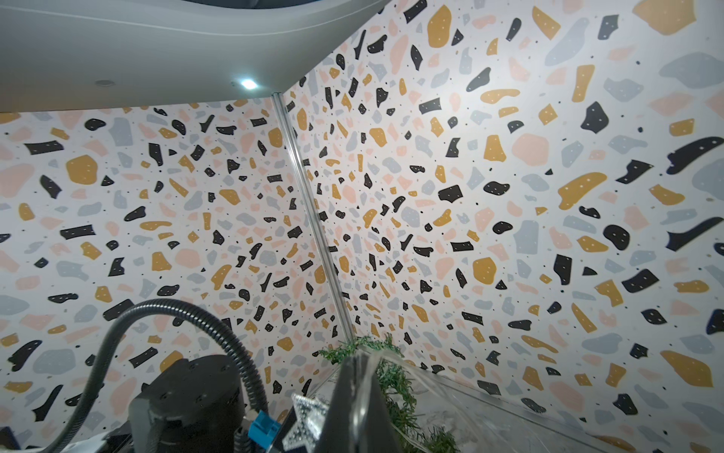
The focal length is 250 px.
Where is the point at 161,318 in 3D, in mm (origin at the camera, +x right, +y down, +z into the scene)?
(-515, 229, 669)

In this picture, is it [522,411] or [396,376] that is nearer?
[396,376]

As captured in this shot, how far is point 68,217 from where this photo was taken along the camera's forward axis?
57.6cm

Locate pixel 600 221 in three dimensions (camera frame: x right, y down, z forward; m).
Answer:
(0.417, -0.005, 0.432)

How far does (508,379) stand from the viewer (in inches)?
24.99

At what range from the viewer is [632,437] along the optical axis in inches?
19.24

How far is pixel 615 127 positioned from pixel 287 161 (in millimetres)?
849

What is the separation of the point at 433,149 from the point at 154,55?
603mm

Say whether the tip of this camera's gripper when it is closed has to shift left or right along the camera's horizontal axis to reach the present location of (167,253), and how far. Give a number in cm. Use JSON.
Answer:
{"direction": "left", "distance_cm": 51.5}

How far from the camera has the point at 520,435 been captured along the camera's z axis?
1.828 feet

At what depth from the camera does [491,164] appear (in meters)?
0.525

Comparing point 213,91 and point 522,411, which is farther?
point 213,91

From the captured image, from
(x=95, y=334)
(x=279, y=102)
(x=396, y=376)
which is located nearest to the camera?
(x=396, y=376)

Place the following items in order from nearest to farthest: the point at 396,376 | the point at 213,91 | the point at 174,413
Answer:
the point at 174,413 < the point at 396,376 < the point at 213,91

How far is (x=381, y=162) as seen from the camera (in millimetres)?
710

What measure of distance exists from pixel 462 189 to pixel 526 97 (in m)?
0.196

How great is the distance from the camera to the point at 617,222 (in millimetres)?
418

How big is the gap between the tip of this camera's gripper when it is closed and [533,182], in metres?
0.529

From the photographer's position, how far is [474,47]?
1.595ft

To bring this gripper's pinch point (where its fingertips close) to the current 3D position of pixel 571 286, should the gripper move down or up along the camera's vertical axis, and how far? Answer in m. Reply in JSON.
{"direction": "down", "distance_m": 0.060}

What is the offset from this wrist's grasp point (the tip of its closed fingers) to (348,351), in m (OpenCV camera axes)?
(-0.018, 0.208, 0.462)

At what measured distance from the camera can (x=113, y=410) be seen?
598mm

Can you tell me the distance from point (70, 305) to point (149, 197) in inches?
10.79

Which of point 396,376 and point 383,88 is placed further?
point 383,88

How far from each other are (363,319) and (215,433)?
852mm

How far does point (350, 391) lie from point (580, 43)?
0.560 meters

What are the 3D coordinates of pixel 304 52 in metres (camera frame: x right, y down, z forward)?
(-0.138, -0.422, 0.666)
